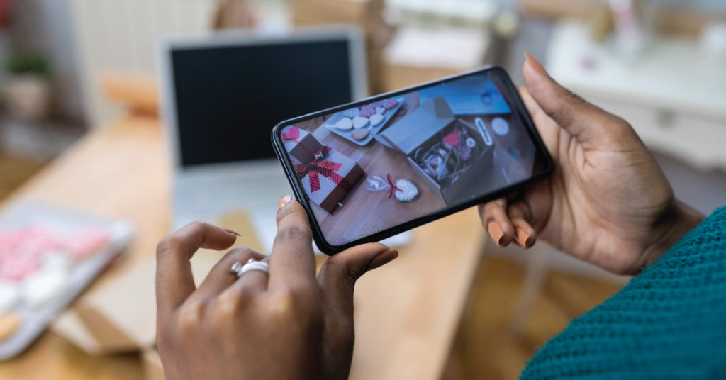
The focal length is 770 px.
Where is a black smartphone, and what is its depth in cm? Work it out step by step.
Pixel: (410, 155)
Edge pixels: (292, 186), (534, 125)
Size in pixels = √((534 − 292)² + (186 − 125)²) = 250 px
Actual size ≈ 16.1 cm
Distance from the camera = focal length × actual size ÷ size in pixels = 770 × 16.1 ÷ 250 = 49.6 cm
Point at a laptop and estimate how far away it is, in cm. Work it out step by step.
Pixel: (246, 114)
Edge pixels: (172, 227), (335, 27)
Size in pixels = √((335 − 172)² + (227 − 27)²) = 258 px
Actual size ≈ 27.8 cm
Distance from the camera = focal length × actual size ÷ size in pixels = 770 × 27.8 ÷ 258 = 83.0 cm
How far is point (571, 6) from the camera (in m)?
1.076
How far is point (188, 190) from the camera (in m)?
0.827
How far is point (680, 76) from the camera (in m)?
0.946
